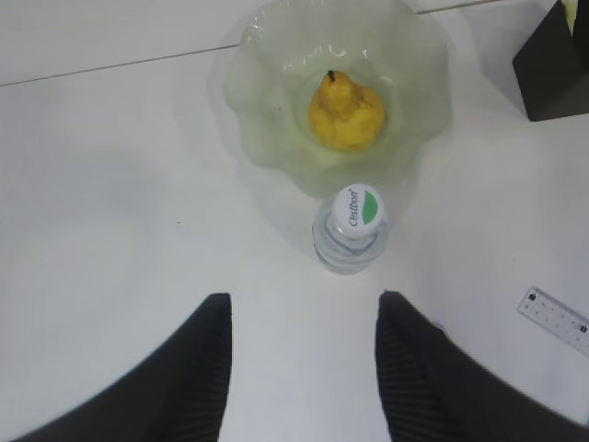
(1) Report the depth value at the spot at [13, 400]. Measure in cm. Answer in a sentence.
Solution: In camera coordinates, the spot at [13, 400] has a depth of 44.1 centimeters.
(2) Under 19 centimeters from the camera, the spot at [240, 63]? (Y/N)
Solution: N
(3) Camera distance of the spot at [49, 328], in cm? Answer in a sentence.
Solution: Along the camera's viewing axis, the spot at [49, 328] is 45.4 centimeters out.
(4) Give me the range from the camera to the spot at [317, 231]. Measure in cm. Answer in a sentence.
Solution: The range from the camera to the spot at [317, 231] is 34.5 centimeters.
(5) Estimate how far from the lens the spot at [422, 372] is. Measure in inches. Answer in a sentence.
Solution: From the viewpoint of this photo, the spot at [422, 372] is 3.2 inches away.
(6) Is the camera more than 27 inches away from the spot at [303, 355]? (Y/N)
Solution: N
